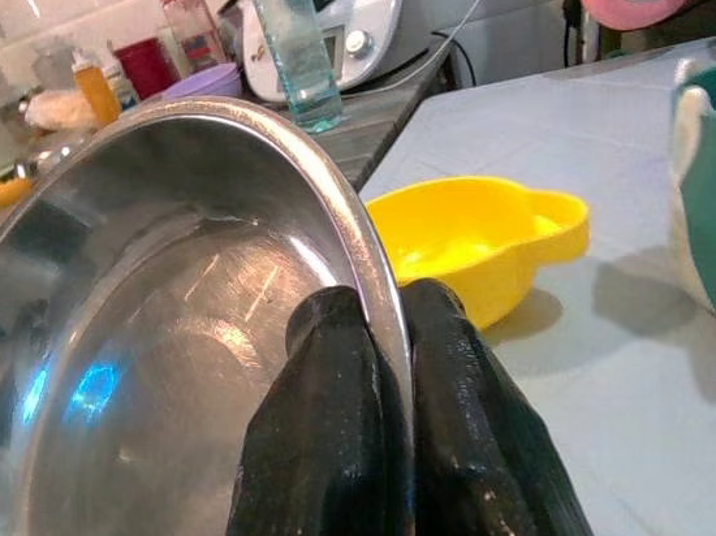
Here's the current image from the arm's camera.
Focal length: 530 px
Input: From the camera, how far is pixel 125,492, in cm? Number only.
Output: 14.5
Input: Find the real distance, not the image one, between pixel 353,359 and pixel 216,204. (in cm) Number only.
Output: 8.8
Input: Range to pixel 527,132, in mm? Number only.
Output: 481
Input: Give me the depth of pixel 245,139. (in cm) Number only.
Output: 11.1
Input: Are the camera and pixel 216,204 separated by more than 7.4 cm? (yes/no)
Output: Yes
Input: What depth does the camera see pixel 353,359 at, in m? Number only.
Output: 0.070
